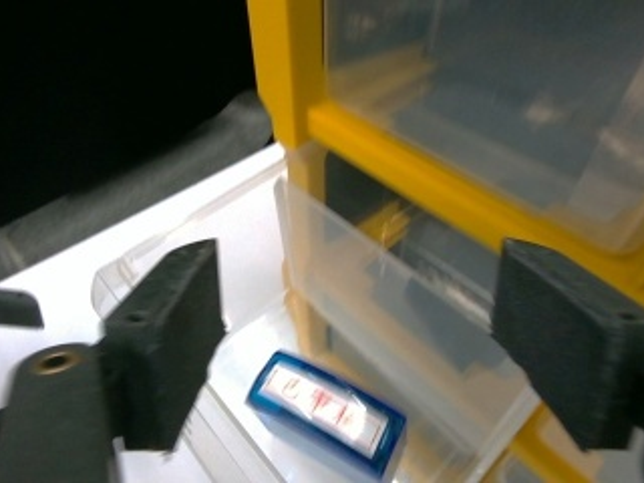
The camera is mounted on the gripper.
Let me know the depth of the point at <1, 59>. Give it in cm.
107.8
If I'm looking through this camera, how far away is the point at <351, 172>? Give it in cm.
19.7
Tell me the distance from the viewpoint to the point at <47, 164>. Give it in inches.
50.9
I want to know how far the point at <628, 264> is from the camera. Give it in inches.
4.3
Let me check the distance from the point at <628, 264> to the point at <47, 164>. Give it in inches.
59.2
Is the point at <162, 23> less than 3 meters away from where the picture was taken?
yes
